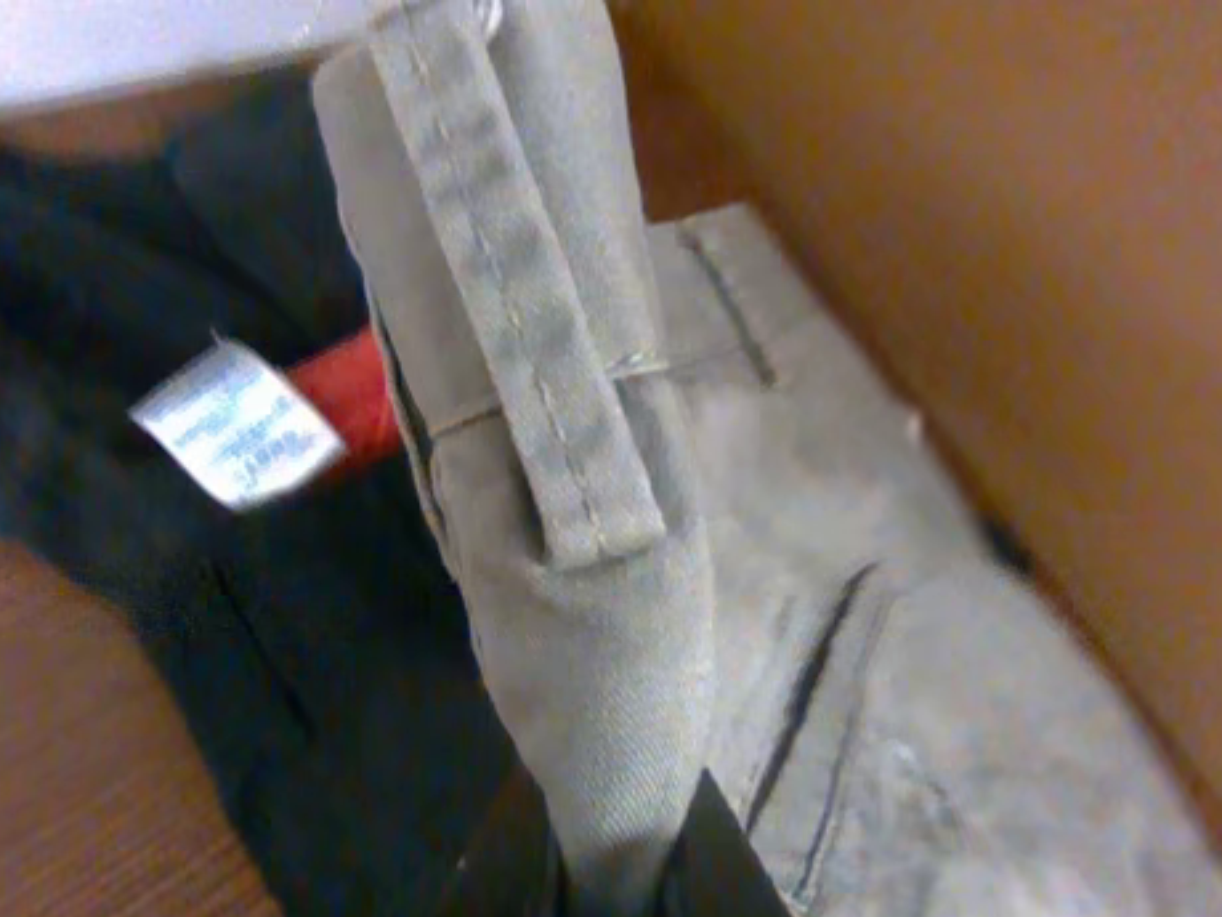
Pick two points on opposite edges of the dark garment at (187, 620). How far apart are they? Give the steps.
Real size ≈ 22.0 cm
Opposite edges: (46, 163), (272, 891)
Size in pixels = √((272 − 46)² + (891 − 163)²) = 762 px
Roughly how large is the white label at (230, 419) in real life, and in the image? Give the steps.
Real size ≈ 4.0 cm
Opposite edges: (182, 371), (296, 485)
Size in pixels = √((296 − 182)² + (485 − 371)²) = 161 px
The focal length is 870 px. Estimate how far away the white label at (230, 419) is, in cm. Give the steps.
Depth = focal length × real size / size in pixels = 870 × 4.0 / 161 = 21.6 cm
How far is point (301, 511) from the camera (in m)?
0.226
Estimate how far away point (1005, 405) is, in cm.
35.2
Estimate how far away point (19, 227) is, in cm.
23.3
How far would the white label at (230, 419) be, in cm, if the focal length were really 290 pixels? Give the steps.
Depth = focal length × real size / size in pixels = 290 × 4.0 / 161 = 7.2 cm
